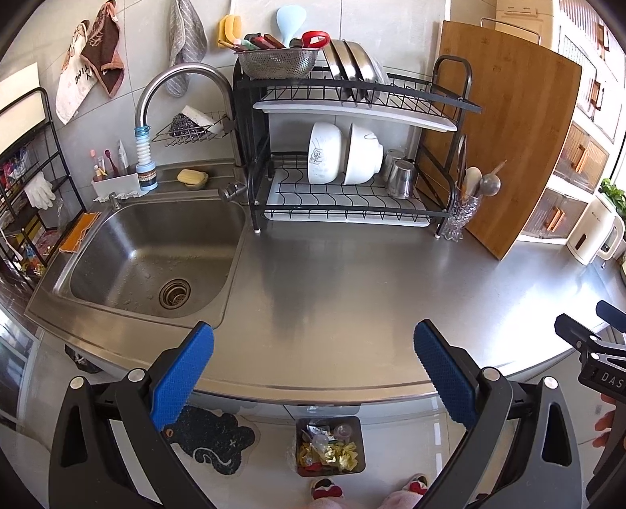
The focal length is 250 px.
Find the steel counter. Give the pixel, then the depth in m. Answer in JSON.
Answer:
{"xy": [355, 284], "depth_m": 0.429}

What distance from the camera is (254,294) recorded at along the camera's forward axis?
0.41 meters

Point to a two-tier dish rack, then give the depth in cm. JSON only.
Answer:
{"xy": [368, 213], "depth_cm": 50.2}

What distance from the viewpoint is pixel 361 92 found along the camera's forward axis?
33.9cm

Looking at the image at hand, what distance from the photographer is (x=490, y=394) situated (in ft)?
0.17

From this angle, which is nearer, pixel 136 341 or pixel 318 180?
pixel 136 341

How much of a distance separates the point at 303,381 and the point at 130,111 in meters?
0.84

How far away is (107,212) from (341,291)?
0.80 metres

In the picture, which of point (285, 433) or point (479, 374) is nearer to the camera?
point (479, 374)

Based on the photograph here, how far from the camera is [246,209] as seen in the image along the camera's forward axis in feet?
1.94

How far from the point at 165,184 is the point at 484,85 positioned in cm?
92.0

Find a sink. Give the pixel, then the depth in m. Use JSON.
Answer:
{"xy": [155, 256], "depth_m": 0.753}

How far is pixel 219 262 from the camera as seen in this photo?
748 mm

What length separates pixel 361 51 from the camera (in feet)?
0.95

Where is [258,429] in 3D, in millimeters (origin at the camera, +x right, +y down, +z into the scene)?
(-242, 766, 864)

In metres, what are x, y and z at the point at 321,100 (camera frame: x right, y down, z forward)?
(0.015, -0.263, 0.363)

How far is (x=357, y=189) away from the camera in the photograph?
0.57 m

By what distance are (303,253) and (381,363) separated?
9.90 inches

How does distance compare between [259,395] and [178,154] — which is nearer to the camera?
[259,395]

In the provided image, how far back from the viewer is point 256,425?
873mm

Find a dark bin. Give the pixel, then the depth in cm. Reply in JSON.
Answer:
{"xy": [330, 446], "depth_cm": 58.9}
